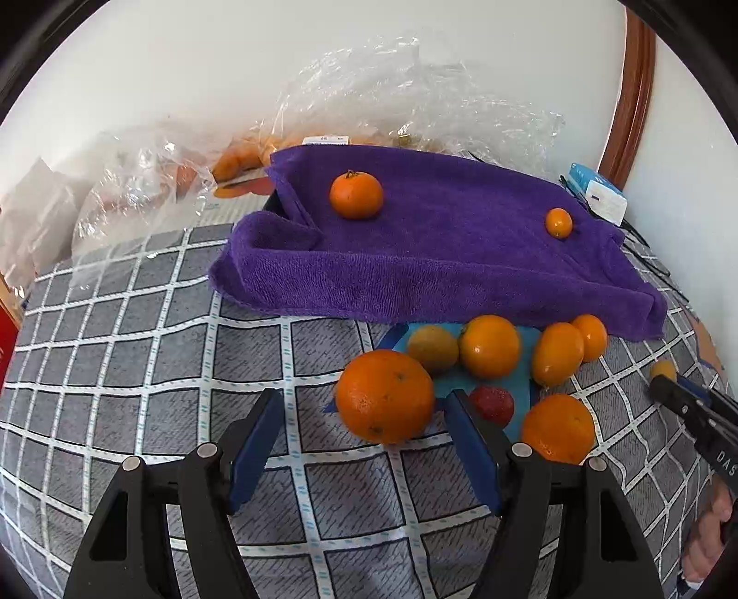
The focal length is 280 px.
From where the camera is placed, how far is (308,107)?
0.28 metres

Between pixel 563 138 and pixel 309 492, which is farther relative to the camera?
pixel 563 138

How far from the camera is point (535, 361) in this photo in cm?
13.8

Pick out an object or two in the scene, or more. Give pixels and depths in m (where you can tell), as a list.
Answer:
- purple towel [443,257]
- smaller orange fruit [559,222]: 0.226 m

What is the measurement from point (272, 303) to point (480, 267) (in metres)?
0.11

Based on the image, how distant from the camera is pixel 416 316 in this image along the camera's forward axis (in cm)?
15.4

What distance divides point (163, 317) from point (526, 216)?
1.119ft

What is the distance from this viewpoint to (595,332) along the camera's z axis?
0.439 ft

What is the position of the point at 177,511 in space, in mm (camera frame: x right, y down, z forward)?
(-80, 83, 81)

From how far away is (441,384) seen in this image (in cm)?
13.5

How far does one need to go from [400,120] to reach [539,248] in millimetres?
252

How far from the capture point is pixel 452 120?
30.6 cm

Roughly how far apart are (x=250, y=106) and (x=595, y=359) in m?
0.49

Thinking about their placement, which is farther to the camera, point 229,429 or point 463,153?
point 463,153

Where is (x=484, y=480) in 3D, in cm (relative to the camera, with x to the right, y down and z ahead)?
(3.3, 4.5, 6.4)

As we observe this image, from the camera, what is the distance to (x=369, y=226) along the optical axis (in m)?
0.21

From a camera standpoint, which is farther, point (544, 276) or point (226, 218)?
point (226, 218)

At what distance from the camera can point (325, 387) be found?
13.0 centimetres
